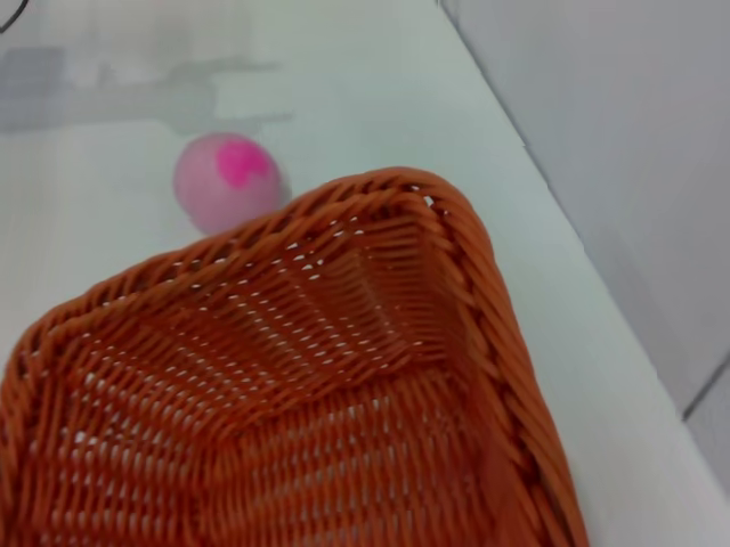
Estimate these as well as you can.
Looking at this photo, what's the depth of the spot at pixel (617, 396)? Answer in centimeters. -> 38.9 cm
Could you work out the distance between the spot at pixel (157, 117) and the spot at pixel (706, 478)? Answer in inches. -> 17.2 in
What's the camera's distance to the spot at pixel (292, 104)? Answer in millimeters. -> 544 mm
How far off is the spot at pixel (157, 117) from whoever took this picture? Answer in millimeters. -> 528 mm
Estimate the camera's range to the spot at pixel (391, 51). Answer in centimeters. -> 59.4 cm
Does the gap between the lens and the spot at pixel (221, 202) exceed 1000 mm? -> no
